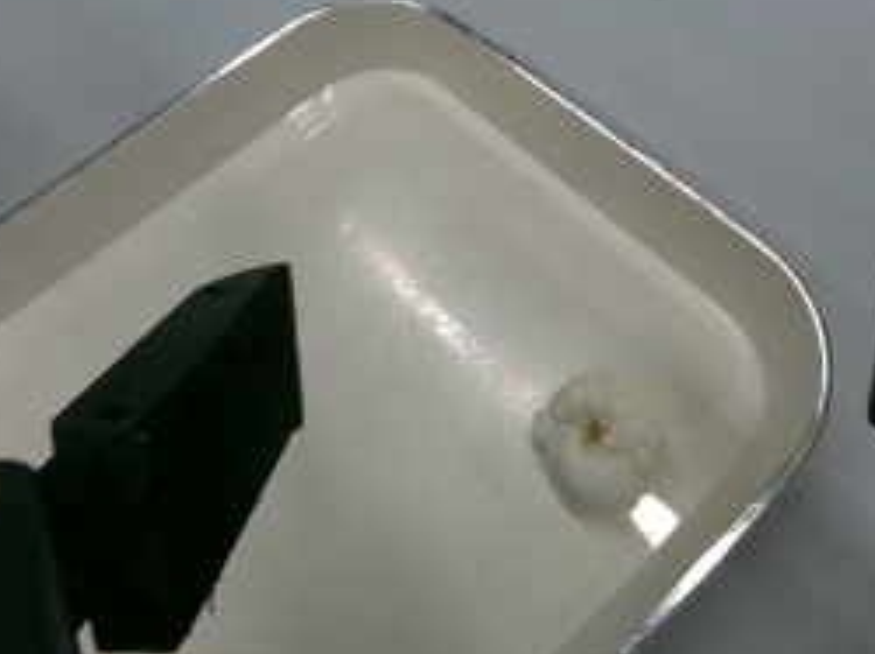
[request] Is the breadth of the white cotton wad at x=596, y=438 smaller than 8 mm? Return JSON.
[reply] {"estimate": false}
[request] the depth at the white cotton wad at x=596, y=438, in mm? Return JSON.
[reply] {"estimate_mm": 130}
